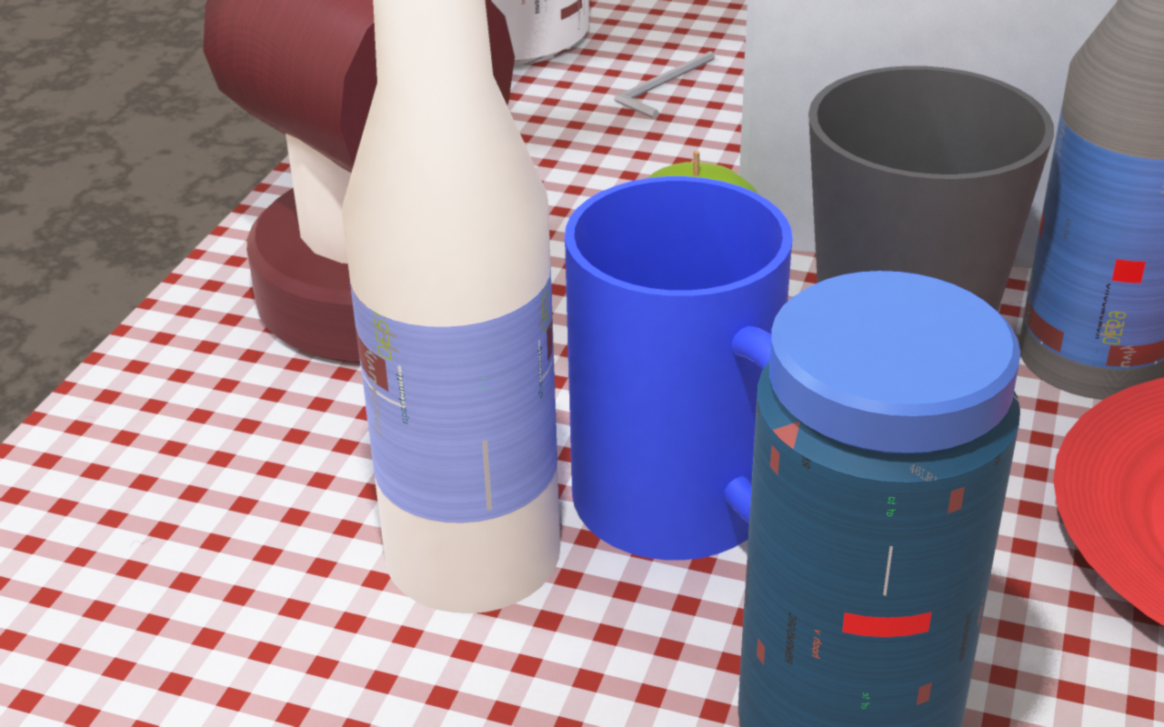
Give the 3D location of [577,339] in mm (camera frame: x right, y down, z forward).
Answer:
(-1, -8, 503)

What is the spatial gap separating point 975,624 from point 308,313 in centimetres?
30.1

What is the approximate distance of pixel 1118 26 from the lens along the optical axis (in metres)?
0.535

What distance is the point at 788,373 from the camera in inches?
14.91

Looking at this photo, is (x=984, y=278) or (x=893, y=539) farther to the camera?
(x=984, y=278)

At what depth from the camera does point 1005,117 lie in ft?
1.877

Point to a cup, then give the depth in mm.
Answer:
(920, 207), 525 mm

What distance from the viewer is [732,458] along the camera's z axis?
0.512 m

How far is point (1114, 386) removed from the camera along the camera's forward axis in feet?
1.955

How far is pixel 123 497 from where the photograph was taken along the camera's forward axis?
564mm

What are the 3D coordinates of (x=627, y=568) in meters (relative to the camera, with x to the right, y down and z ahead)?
(0.016, 0.069, 0.530)

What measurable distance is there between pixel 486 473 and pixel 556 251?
0.228m

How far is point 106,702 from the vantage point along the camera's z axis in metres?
0.486

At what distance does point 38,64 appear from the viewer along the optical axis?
2964 mm

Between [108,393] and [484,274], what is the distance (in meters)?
0.239

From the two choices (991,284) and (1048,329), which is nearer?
(991,284)

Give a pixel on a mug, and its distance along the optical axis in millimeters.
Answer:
[669, 359], 483 millimeters

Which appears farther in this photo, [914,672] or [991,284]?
[991,284]

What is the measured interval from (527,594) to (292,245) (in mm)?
196
